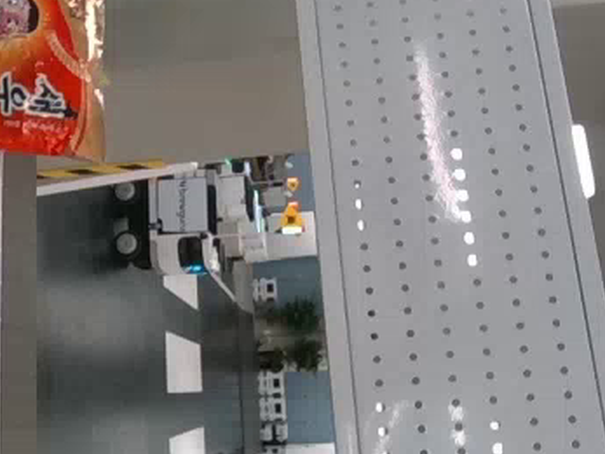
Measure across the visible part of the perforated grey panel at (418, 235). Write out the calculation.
Real size ≈ 19.2 cm
Endpoints: (318, 245), (589, 220)
Apparent size = √((589 − 318)² + (245 − 220)²) = 272 px
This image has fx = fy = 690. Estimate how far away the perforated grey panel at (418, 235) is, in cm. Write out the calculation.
Distance from the camera = focal length × real size ÷ apparent size = 690 × 19.2 ÷ 272 = 48.7 cm
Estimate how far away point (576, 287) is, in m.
0.476
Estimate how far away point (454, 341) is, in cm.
47.5
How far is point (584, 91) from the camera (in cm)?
197.6
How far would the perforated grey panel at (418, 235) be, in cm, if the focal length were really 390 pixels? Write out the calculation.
Distance from the camera = focal length × real size ÷ apparent size = 390 × 19.2 ÷ 272 = 27.5 cm
